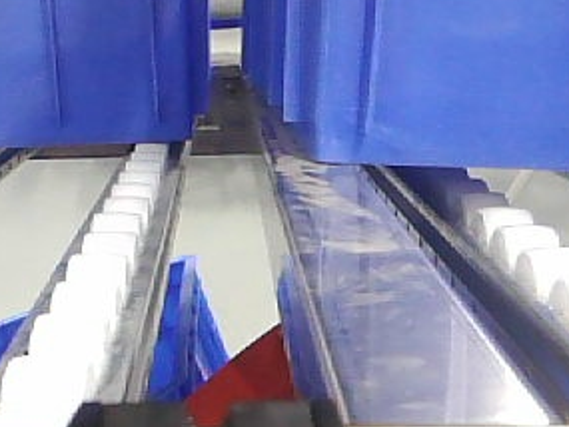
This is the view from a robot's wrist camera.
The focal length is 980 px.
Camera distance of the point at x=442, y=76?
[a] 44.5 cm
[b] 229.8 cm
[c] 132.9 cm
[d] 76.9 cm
a
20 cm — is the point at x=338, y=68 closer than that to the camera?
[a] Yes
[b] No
b
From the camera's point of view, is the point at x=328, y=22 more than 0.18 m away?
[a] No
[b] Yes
b
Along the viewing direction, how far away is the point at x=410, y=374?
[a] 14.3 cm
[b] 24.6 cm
b
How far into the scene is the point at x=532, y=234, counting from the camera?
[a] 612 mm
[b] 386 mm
b
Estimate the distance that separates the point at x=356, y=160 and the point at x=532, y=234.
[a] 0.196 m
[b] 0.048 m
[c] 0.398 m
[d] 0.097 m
d
